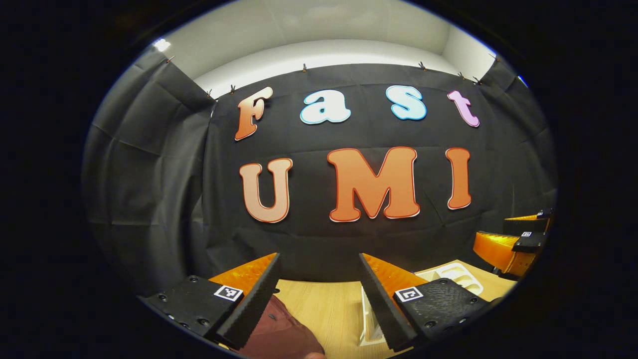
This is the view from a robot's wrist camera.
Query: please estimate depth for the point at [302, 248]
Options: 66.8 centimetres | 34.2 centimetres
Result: 66.8 centimetres
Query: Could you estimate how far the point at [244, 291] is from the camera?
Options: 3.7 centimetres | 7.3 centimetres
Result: 7.3 centimetres
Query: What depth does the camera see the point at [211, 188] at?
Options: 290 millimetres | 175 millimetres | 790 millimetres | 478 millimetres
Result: 790 millimetres
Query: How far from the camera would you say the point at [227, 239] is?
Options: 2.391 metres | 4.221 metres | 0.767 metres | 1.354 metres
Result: 0.767 metres
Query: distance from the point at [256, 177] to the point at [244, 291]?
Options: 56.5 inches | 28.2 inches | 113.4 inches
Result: 28.2 inches
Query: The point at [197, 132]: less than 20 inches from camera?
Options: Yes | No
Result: No
